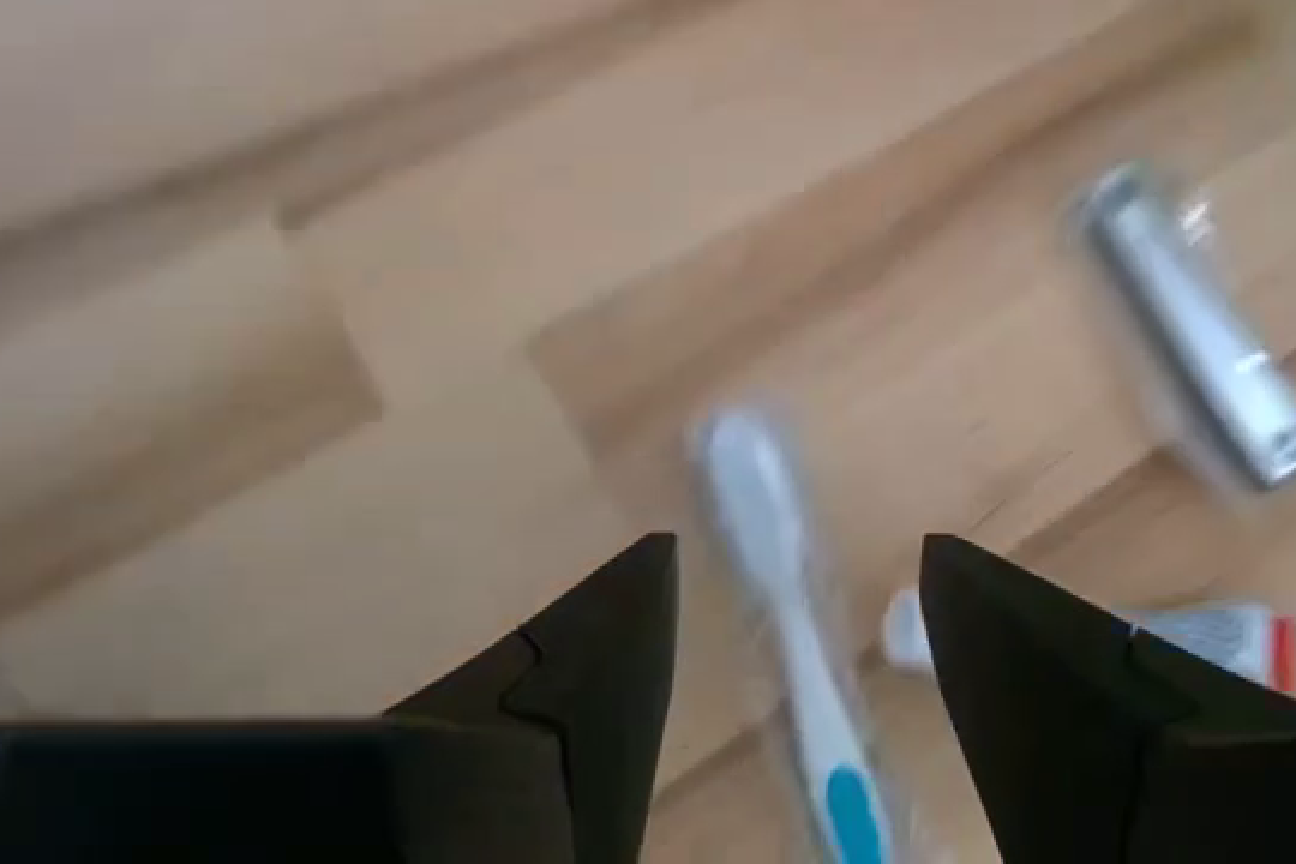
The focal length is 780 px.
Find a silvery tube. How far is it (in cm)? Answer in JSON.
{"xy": [1203, 330], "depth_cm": 17.7}
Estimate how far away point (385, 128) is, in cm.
15.7
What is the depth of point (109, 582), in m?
0.141
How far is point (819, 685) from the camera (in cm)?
15.6
